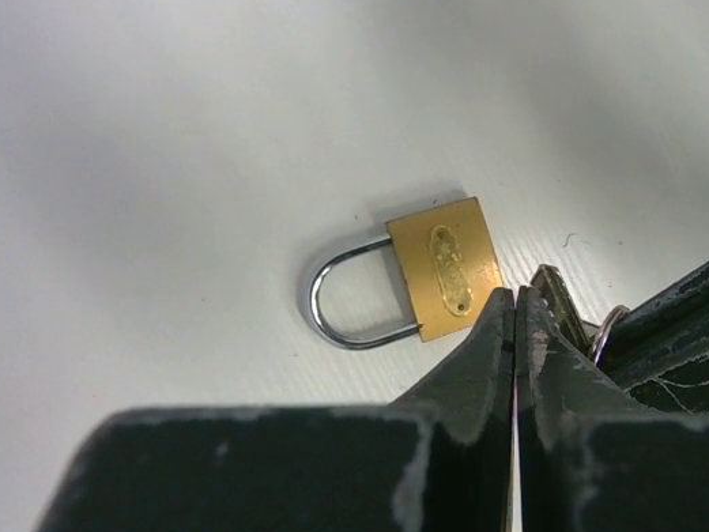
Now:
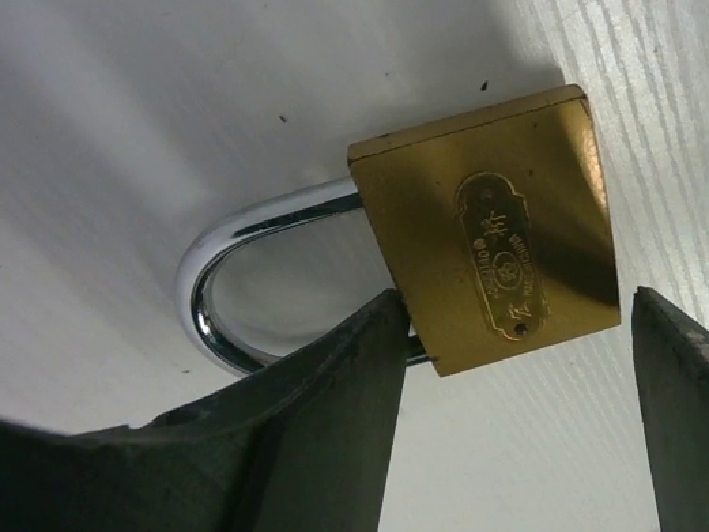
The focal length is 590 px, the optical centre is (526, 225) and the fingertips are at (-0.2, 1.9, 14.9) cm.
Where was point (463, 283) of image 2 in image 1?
[434, 282]
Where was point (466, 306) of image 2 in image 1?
[436, 295]
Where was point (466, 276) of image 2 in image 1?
[435, 277]
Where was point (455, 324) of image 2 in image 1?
[432, 306]
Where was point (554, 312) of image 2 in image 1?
[474, 297]
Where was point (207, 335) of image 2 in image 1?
[320, 325]
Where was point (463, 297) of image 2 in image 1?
[434, 290]
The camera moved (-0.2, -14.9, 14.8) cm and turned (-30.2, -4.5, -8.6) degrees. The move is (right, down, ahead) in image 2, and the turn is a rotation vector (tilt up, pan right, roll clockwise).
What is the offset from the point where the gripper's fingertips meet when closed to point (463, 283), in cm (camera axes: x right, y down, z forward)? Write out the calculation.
In image 1: (434, 282)
Lens distortion: small
Corrected for the turn = (434, 282) rotated by (30.2, 4.5, 8.6) degrees = (492, -57)
Disparity in y = -57 - 283 = -340 px
Pixels from centre = -57 - 225 = -282 px
Depth = (focal length * move down - pixels from centre * move ahead) / disparity = (590 * (-14.9) - (-282) * 14.8) / (-340) = (-8791 - (-4173.6)) / (-340) = -4617.4 / (-340) = 13.6 cm
Right of the camera = (x - centre x) * depth / focal length = (463 - 526) * 13.6 / 590 = -1.5 cm
Down from the camera = (y - centre y) * depth / focal length = (283 - 225) * 13.6 / 590 = 1.3 cm
From the fingertips = (right, down, depth) - fingertips = (-1.5, 1.3, 13.6) - (-0.2, 1.9, 14.9) = (-1.3, -0.6, -1.3) cm
Between the fingers? maybe
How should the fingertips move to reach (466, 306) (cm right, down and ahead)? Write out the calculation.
In image 1: (436, 295)
Lens distortion: small
Corrected for the turn = (436, 295) rotated by (30.2, 4.5, 8.6) degrees = (493, -41)
Disparity in y = -41 - 306 = -347 px
Pixels from centre = -41 - 225 = -266 px
Depth = (focal length * move down - pixels from centre * move ahead) / disparity = (590 * (-14.9) - (-266) * 14.8) / (-347) = (-8791 - (-3936.8)) / (-347) = -4854.2 / (-347) = 14.0 cm
Right of the camera = (x - centre x) * depth / focal length = (466 - 526) * 14.0 / 590 = -1.4 cm
Down from the camera = (y - centre y) * depth / focal length = (306 - 225) * 14.0 / 590 = 1.9 cm
From the fingertips = (right, down, depth) - fingertips = (-1.4, 1.9, 14.0) - (-0.2, 1.9, 14.9) = (-1.2, 0.0, -0.9) cm
Between the fingers? yes
